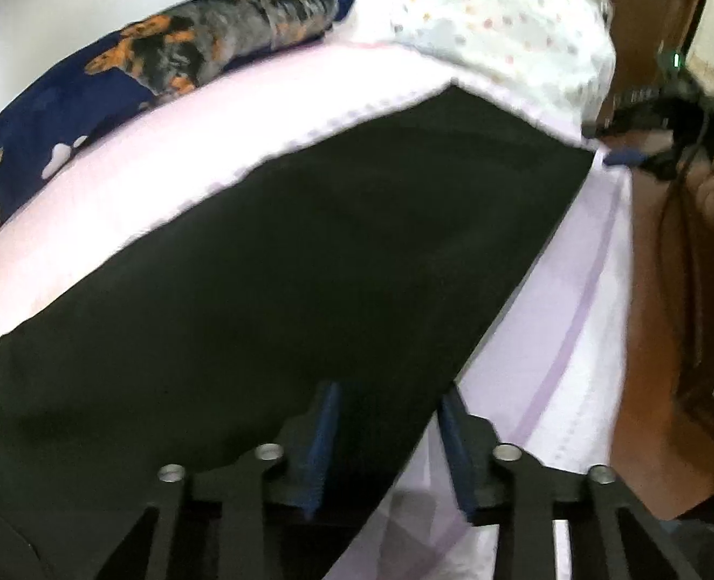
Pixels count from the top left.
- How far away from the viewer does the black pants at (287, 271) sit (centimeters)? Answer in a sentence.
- The image puts the black pants at (287, 271) at a depth of 16.8cm.
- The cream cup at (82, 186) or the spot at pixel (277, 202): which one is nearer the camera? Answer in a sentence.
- I'd need a view that shows the cream cup, and this one doesn't.
